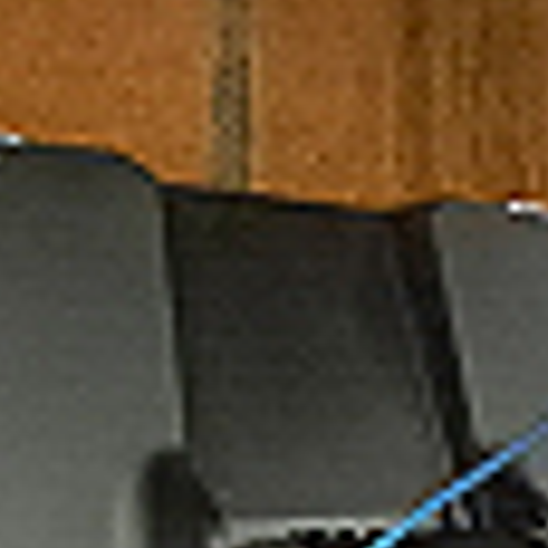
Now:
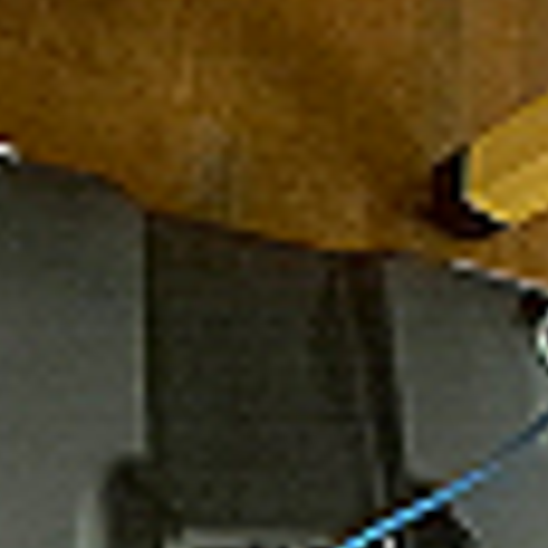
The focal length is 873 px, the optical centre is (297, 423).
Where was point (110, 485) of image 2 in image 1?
[147, 482]
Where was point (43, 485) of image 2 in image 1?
[73, 487]
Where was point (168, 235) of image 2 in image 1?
[189, 208]
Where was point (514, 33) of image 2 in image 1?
out of view
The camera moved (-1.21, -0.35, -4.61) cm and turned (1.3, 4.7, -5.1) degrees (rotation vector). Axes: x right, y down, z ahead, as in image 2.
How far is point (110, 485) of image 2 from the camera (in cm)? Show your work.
Same point in image 1: (147, 482)
Lens distortion: small
With the camera's turn undone = (147, 482) rotated by (-1.3, -4.7, 5.1) degrees = (66, 486)
Disparity in x = 66 − 110 = -44 px
Pixels from centre = 66 − 297 = -231 px
Depth = (focal length × move right − pixels from centre × move ahead) / disparity = (873 × (-1.21) − (-231) × (-4.61)) / (-44) = (-1056.33 − 1064.91) / (-44) = -2121.24 / (-44) = 48.2 cm
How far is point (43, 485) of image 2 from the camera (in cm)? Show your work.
Same point in image 1: (73, 487)
Lens distortion: small
With the camera's turn undone = (73, 487) rotated by (-1.3, -4.7, 5.1) degrees = (-11, 485)
Disparity in x = -11 − 43 = -54 px
Pixels from centre = -11 − 297 = -308 px
Depth = (focal length × move right − pixels from centre × move ahead) / disparity = (873 × (-1.21) − (-308) × (-4.61)) / (-54) = (-1056.33 − 1419.88) / (-54) = -2476.21 / (-54) = 45.9 cm
